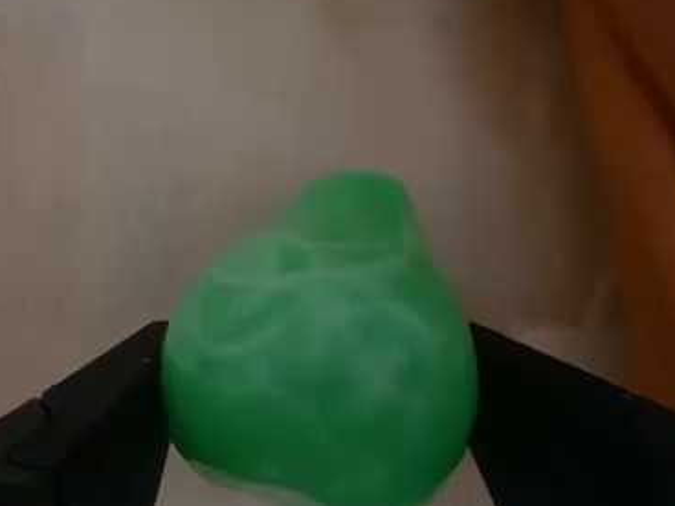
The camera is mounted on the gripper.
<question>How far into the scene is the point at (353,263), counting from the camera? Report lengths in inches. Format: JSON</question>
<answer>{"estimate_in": 3.5}</answer>
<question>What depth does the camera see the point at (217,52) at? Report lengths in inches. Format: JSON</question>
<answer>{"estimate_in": 4.8}</answer>
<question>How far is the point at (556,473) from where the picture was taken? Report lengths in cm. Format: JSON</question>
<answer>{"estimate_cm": 7.9}</answer>
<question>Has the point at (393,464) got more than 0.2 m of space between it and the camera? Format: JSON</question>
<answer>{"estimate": false}</answer>
